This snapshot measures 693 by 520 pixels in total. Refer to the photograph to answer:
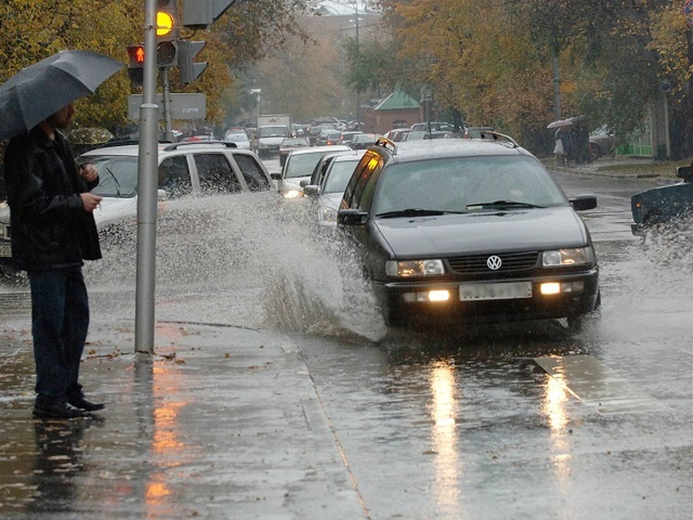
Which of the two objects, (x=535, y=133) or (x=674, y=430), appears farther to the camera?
(x=535, y=133)

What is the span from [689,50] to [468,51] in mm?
26677

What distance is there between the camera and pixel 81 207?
318 inches

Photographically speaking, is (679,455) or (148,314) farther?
(148,314)

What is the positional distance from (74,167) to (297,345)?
344 centimetres

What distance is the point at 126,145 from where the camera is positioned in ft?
66.6

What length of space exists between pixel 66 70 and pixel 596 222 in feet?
62.1

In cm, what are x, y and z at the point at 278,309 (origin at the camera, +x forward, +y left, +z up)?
(1283, 59, -43)

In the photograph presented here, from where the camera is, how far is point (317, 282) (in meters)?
12.7

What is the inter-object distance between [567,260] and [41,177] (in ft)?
15.0

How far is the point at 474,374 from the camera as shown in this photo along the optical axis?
9734 mm

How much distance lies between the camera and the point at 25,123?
25.7ft

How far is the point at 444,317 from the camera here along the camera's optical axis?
11023mm

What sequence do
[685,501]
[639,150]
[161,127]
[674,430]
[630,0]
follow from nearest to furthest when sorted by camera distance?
[685,501] → [674,430] → [161,127] → [630,0] → [639,150]

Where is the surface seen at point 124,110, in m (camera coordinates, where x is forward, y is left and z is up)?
(32.91, 4.88, 3.29)

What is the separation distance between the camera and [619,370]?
32.1ft

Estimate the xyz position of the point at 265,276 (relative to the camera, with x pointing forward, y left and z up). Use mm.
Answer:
(14367, 779, -158)

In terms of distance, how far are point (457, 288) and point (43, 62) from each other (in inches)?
151

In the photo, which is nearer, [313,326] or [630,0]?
[313,326]

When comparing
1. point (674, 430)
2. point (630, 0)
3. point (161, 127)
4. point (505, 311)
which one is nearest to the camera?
point (674, 430)

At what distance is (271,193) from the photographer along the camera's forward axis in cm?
2022

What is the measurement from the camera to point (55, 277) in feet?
26.7

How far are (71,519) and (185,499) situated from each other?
1.72 ft
